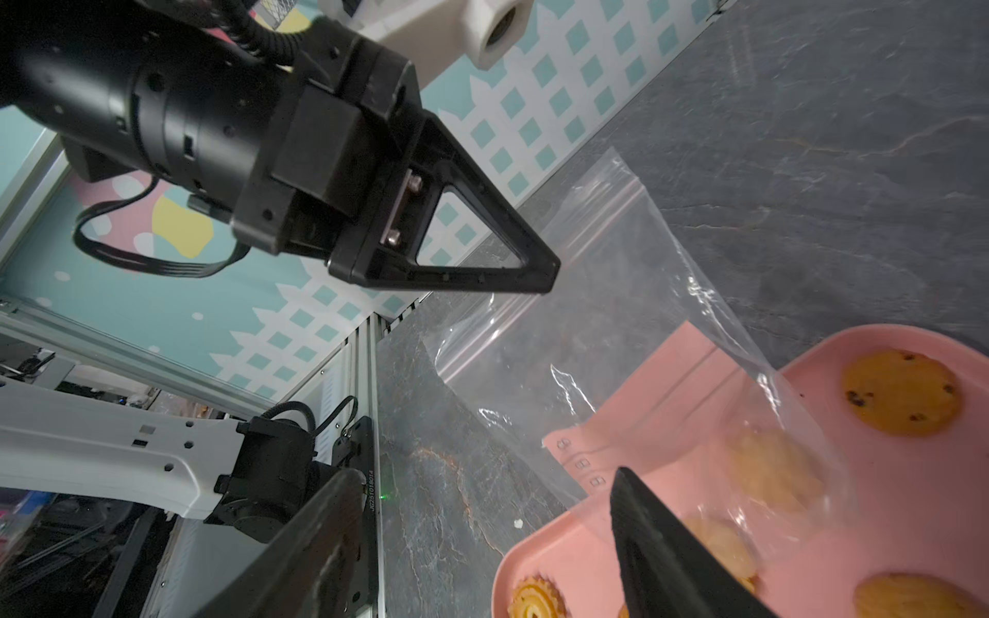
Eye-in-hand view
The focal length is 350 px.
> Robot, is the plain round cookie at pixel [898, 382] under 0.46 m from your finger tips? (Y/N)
Y
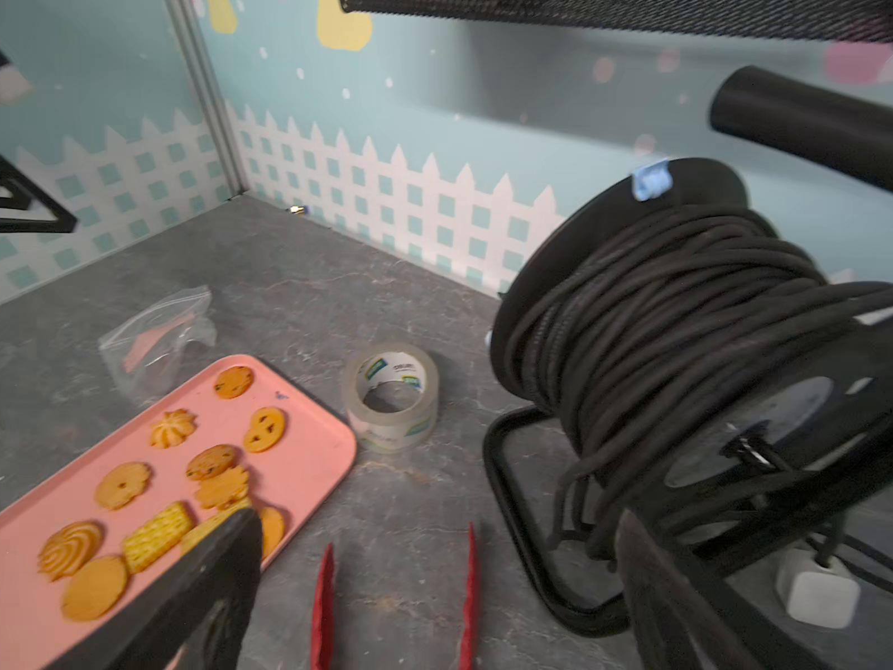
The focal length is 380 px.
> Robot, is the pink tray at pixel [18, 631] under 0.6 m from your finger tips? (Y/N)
Y
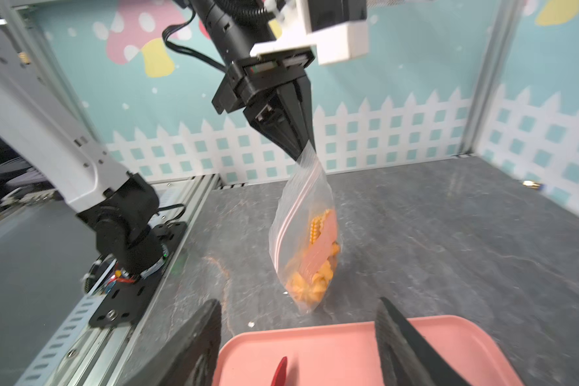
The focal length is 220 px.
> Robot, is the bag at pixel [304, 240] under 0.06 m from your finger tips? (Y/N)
N
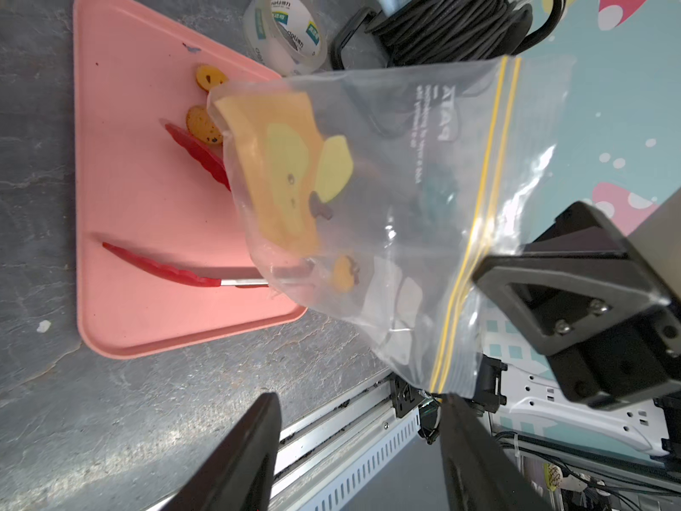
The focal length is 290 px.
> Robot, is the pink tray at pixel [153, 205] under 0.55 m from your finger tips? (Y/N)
Y
